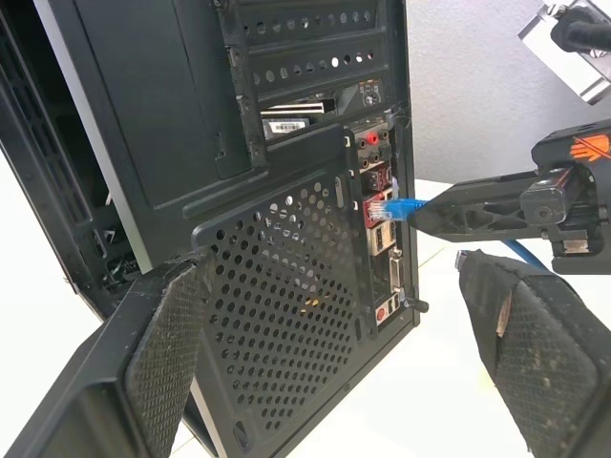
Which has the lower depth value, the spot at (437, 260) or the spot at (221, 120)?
spot at (221, 120)
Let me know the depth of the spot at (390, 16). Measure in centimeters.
22.1
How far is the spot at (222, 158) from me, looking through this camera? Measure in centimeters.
16.6
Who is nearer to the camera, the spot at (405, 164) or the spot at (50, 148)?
spot at (405, 164)
